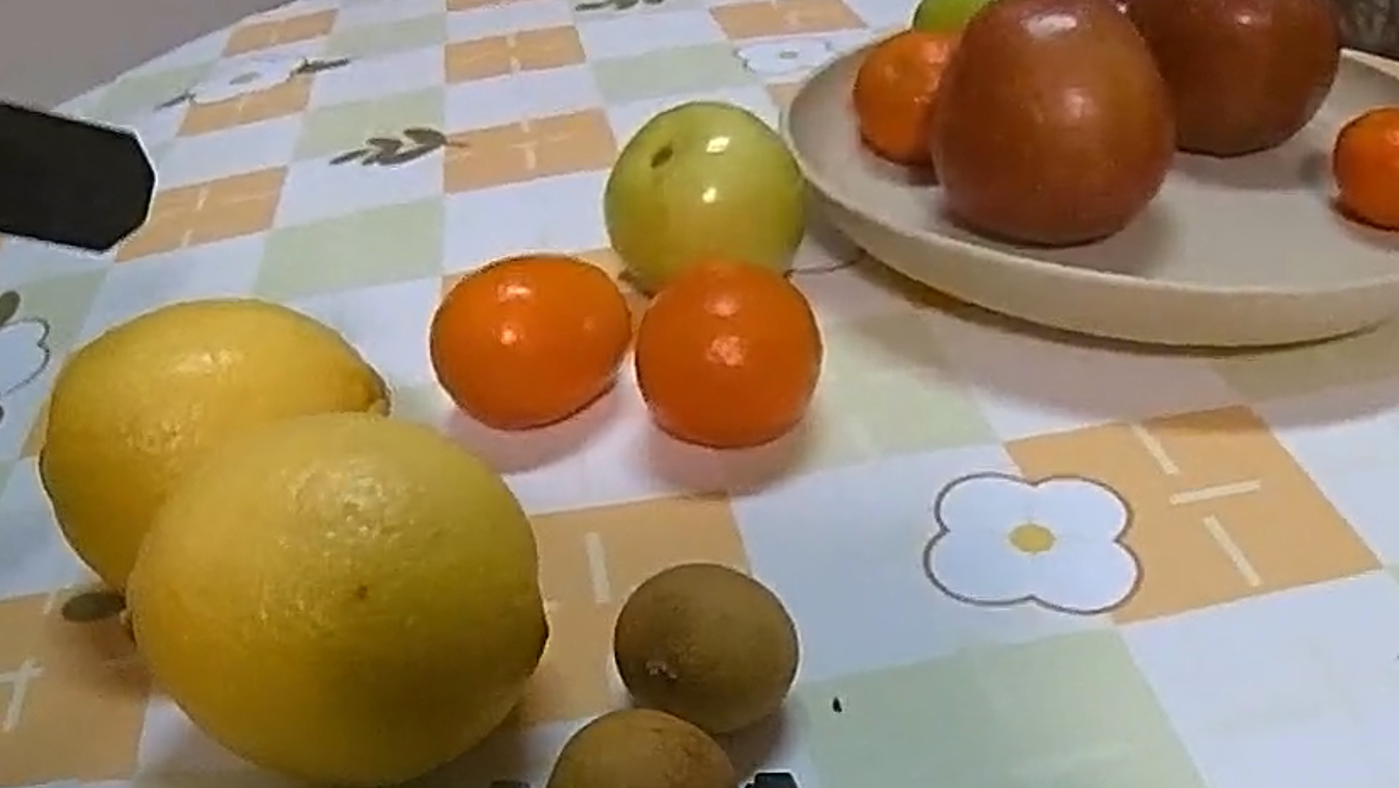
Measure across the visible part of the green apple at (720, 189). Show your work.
Actual size ≈ 4.5 cm
Opposite edges: (603, 207), (799, 177)
Apparent size = √((799 - 603)² + (207 - 177)²) = 198 px
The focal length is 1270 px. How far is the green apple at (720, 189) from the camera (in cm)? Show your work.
Depth = focal length · actual size / apparent size = 1270 · 4.5 / 198 = 28.9 cm
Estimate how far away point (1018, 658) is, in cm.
19.6
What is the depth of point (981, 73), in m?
0.273
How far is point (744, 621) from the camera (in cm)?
18.1
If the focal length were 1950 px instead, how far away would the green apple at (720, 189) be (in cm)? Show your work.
Depth = focal length · actual size / apparent size = 1950 · 4.5 / 198 = 44.3 cm
